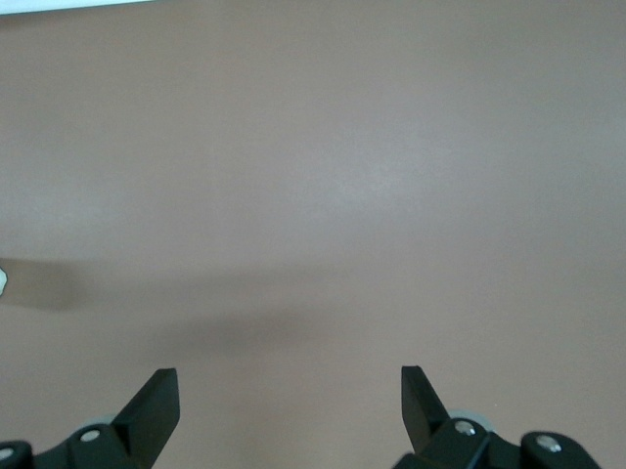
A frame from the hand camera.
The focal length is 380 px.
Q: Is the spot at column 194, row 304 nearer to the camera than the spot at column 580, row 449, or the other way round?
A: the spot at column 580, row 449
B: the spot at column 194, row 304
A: A
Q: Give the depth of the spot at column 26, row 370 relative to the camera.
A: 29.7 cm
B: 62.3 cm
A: B
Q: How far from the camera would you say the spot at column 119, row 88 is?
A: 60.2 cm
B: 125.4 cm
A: A
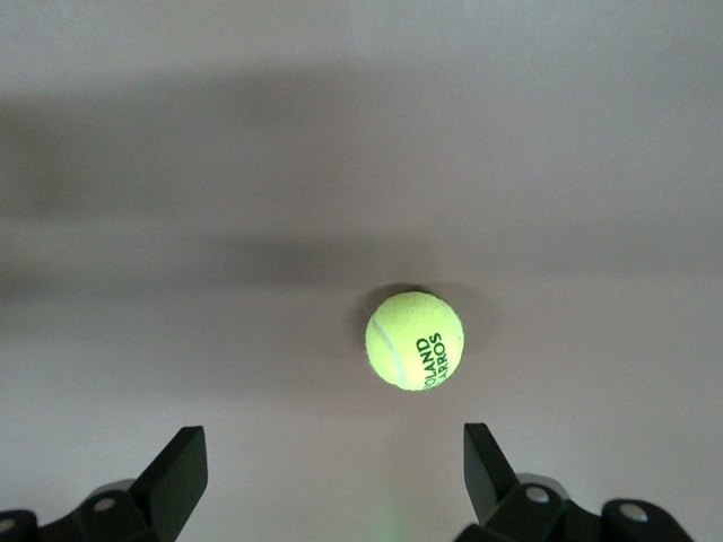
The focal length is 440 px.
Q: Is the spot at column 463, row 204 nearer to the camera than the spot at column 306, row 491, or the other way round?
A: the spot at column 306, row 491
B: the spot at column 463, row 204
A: B
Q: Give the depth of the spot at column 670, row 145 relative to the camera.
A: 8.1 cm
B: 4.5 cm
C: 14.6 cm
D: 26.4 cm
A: D
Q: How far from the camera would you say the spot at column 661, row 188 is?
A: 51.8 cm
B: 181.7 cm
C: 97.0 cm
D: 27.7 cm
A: D
